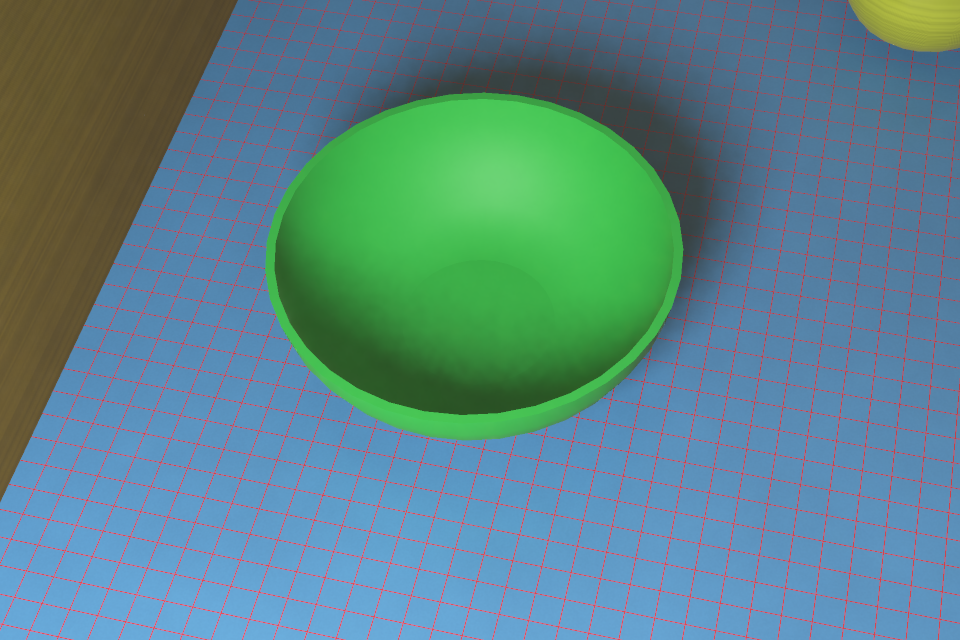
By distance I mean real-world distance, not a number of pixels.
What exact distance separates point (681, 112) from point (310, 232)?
0.521 feet

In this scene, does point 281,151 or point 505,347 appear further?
point 281,151

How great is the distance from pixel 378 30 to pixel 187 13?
80 millimetres

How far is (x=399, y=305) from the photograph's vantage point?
0.551m

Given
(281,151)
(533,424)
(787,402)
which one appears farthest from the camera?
(281,151)

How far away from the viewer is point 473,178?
1.855ft

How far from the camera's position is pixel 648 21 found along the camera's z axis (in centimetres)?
63.4

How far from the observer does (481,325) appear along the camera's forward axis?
54.5 cm

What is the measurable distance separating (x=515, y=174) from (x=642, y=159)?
54mm

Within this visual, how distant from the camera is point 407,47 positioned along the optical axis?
24.82 inches

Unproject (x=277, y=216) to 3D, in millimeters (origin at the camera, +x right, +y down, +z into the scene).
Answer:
(-67, -34, 522)

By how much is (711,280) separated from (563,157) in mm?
68

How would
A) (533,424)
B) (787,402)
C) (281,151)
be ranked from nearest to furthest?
1. (533,424)
2. (787,402)
3. (281,151)

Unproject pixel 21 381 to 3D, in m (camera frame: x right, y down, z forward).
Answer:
(-0.151, 0.020, 0.516)

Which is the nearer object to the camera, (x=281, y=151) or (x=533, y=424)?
(x=533, y=424)

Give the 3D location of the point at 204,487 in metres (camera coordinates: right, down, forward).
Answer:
(-0.091, 0.055, 0.517)

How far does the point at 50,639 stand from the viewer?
48.7cm

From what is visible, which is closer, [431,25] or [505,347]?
[505,347]

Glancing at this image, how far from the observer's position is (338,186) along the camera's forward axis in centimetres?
54.7

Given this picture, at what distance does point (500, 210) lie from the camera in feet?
1.858

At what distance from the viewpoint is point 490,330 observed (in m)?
0.544

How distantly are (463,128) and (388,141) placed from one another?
2.7 cm

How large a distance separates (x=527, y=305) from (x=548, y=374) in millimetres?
30
